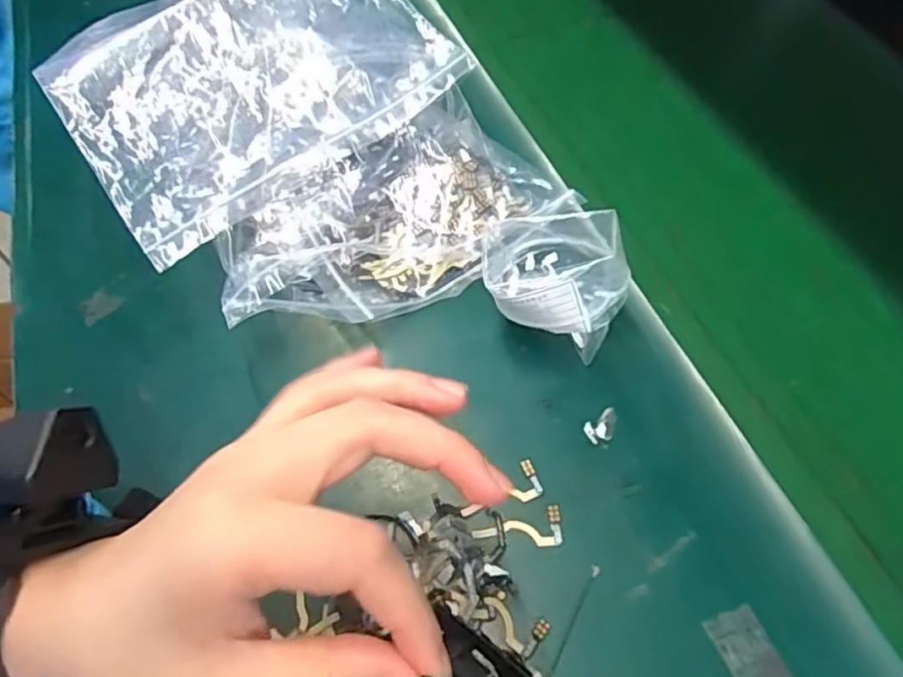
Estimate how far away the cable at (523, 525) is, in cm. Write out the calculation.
Edges: (473, 535), (561, 524)
Actual size ≈ 4.2 cm
Apparent size = √((561 − 473)² + (535 − 524)²) = 89 px
Focal length ≈ 640 px
Depth = focal length × actual size / apparent size = 640 × 4.2 / 89 = 30.2 cm
